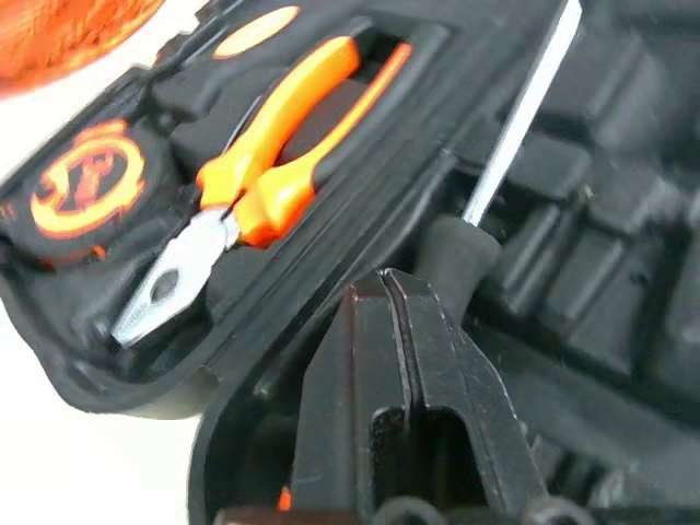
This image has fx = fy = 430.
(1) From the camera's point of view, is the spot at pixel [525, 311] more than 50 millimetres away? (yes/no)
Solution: yes
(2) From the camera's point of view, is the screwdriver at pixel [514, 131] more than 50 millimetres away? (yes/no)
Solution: yes
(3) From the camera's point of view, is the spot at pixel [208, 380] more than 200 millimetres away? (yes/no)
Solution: no
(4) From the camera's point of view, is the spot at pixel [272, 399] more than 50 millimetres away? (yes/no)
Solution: yes
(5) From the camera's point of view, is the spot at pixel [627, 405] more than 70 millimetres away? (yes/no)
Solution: yes
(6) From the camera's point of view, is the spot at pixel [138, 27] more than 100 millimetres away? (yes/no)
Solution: yes
